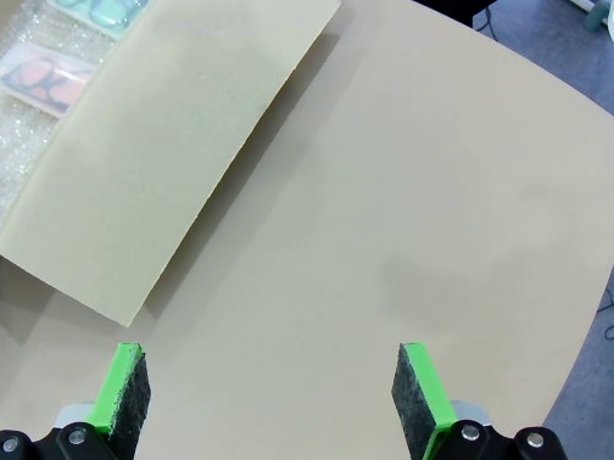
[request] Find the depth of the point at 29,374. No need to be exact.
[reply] 0.35 m
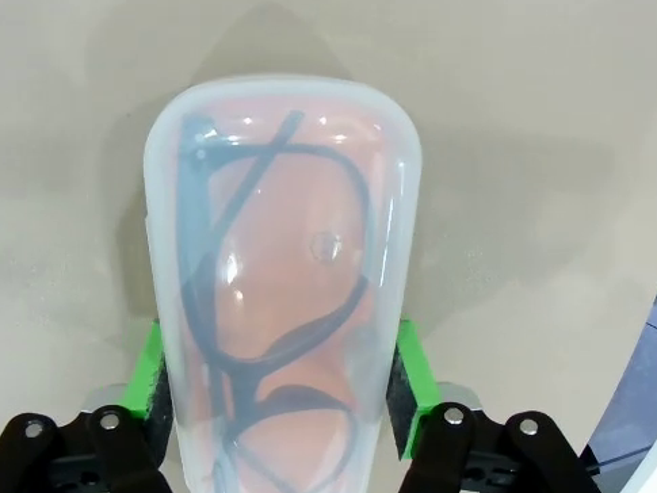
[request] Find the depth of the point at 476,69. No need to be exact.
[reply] 0.12 m
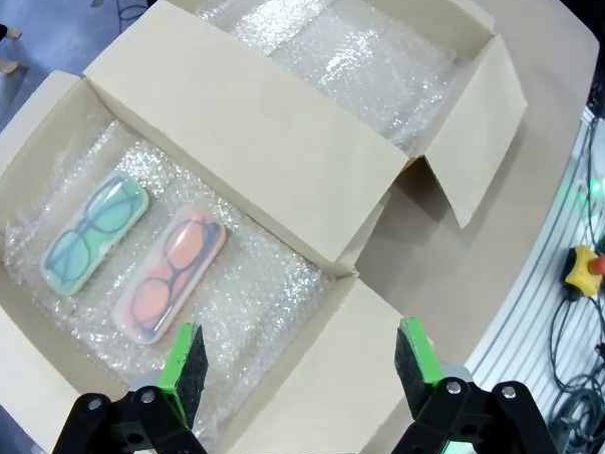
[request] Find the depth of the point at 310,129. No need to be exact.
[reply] 0.34 m
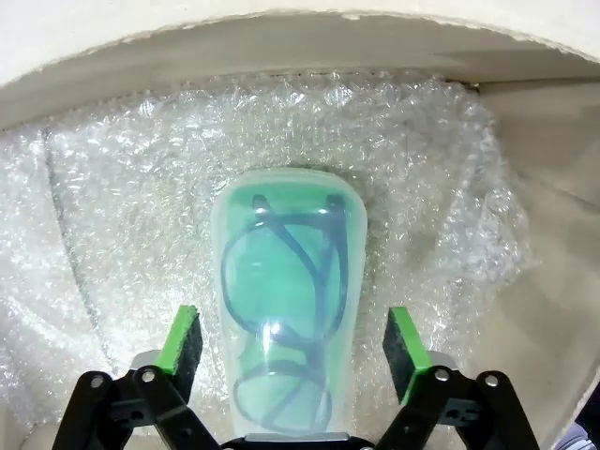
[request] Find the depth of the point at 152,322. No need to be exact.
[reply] 0.17 m
